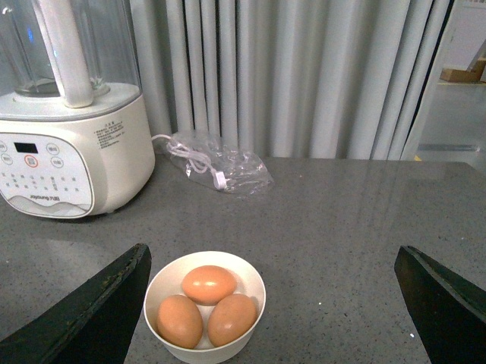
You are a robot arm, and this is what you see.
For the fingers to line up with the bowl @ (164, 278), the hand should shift 0.09 m left.
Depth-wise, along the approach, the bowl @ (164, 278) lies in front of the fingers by 0.15 m.
